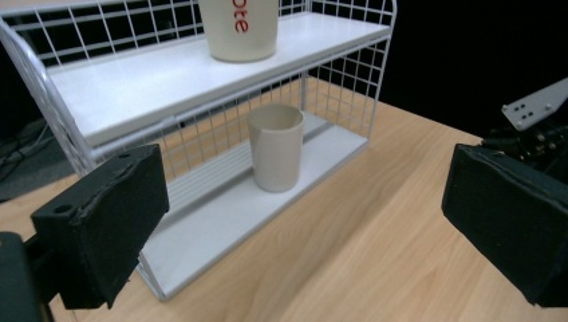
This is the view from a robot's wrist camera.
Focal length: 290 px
Give me the longest visible dimension of the beige cup at column 275, row 120. [inches]
The real-world length of the beige cup at column 275, row 120 comes to approximately 4.5 in.
1.2 in wide hole, the beige cup at column 275, row 120 pass or not
Return a boolean.
False
What's the camera's distance to the rack at column 130, row 87? [inches]
The range from the camera to the rack at column 130, row 87 is 9.3 in.
